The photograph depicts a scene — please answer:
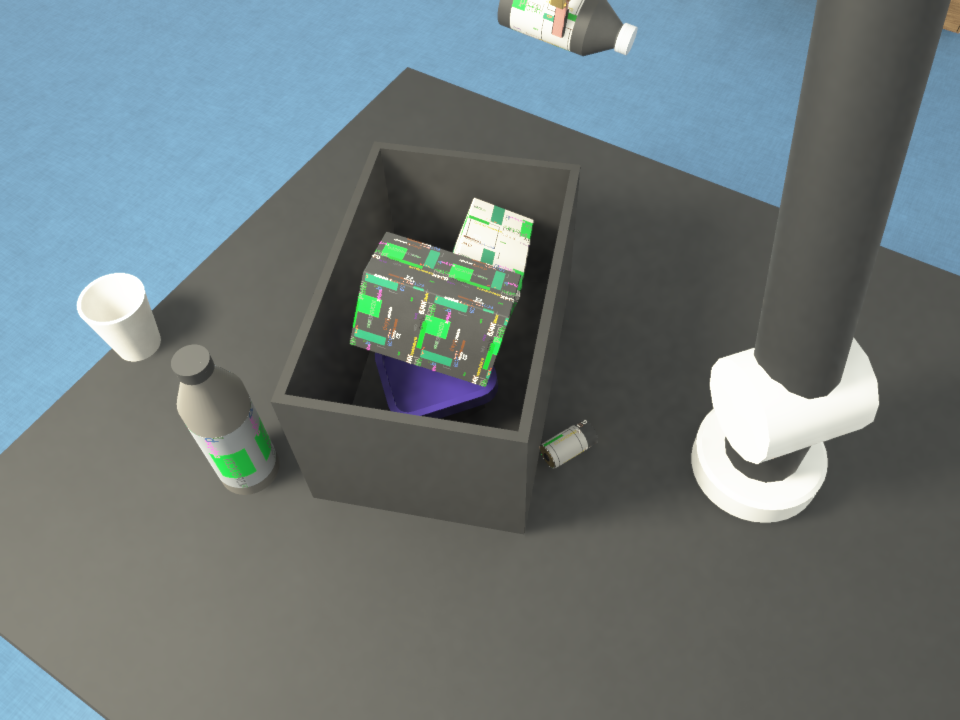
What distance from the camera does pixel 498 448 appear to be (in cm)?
63.4

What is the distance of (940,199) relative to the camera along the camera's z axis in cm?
194.8

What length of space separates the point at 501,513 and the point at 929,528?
0.384m

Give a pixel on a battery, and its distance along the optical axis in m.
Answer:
(568, 443), 0.782 m

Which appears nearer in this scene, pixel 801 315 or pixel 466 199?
pixel 801 315

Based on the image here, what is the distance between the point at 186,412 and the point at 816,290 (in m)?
0.488

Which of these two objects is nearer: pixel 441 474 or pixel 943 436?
pixel 441 474

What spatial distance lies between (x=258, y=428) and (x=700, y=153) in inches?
63.54

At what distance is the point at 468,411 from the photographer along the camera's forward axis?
2.641ft

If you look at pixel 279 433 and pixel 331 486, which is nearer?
pixel 331 486

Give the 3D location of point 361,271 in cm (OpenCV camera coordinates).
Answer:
(-11.3, -8.5, 80.4)

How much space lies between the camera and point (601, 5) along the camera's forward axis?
2.876ft

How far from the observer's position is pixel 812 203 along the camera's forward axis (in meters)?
0.530

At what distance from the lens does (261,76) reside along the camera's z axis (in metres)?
2.283

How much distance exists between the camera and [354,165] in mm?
1040

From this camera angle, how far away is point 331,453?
2.295ft

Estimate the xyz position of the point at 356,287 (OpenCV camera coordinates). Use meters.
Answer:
(-0.117, -0.069, 0.795)

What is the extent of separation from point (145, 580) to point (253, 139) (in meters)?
1.609
